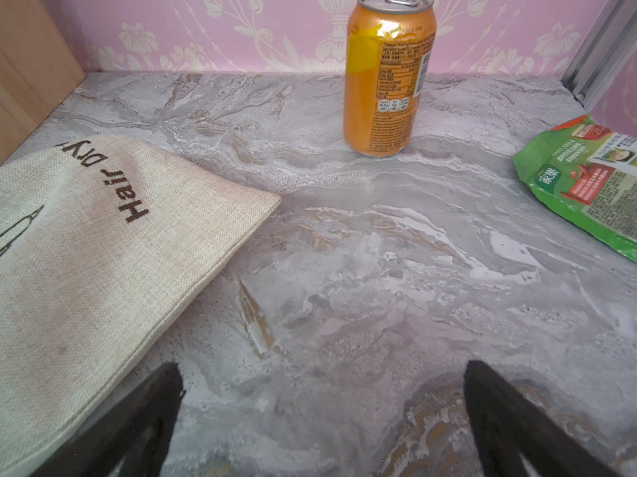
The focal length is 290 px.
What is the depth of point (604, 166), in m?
0.237
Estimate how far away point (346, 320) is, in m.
0.185
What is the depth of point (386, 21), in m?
0.194
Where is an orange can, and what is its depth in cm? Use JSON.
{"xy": [391, 30], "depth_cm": 19.5}
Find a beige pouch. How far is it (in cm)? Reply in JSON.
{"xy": [60, 260], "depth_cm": 13.6}
